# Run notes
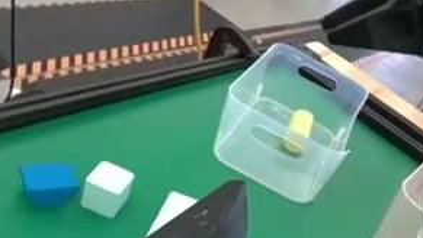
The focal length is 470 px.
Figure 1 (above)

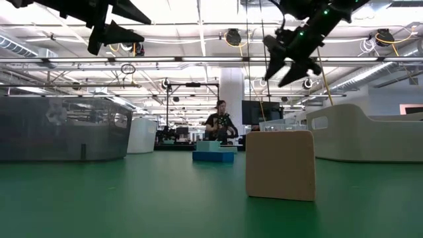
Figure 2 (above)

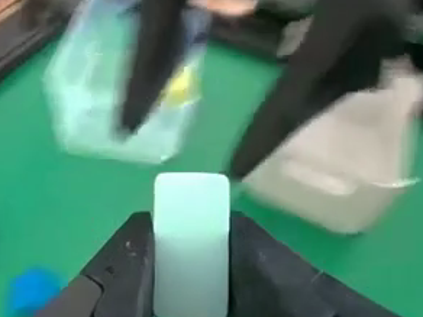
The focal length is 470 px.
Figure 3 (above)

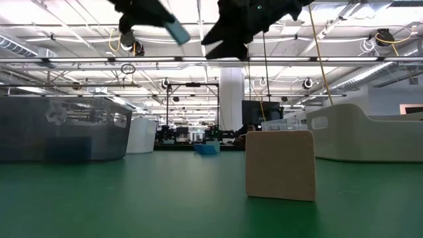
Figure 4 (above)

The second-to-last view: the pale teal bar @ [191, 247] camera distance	9.3 centimeters.
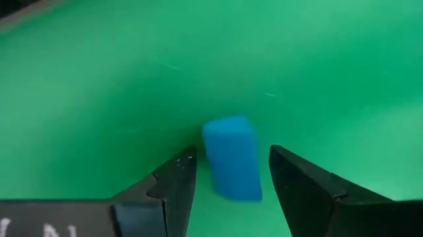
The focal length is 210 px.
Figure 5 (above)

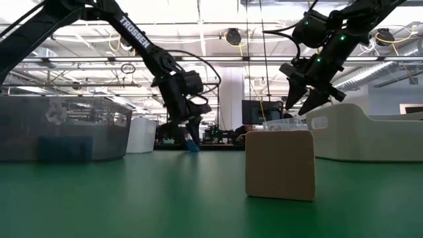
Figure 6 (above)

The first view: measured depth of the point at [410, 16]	34.6 centimeters.
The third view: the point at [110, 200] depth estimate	43.9 centimeters.
